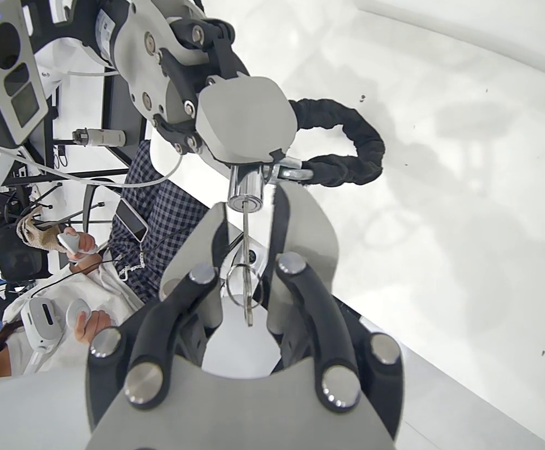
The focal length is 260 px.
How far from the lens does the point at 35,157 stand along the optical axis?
0.871 m

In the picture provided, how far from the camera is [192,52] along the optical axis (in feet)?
0.413

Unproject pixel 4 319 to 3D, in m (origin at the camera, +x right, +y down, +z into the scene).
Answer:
(-0.797, 0.287, 0.696)

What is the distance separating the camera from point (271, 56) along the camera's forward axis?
406mm

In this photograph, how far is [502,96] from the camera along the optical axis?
27.5 cm

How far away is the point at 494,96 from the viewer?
27.8cm

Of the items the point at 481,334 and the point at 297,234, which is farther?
the point at 481,334

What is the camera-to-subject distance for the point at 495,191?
302 millimetres

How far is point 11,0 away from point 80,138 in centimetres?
113.5

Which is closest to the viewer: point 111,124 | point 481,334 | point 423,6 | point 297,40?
point 423,6

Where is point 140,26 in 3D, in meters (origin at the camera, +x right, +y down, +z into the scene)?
(-0.075, -0.113, 0.131)

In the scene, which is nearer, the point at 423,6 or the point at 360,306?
the point at 423,6

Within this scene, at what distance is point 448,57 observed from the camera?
0.290 m

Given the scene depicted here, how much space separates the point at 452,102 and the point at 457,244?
173 mm

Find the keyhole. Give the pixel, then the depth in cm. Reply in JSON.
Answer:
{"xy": [244, 204], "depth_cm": 13.4}

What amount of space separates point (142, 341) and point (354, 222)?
376 millimetres

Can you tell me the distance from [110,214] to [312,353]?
2.342 meters

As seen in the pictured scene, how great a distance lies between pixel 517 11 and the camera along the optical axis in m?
0.222

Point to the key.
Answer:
(245,248)
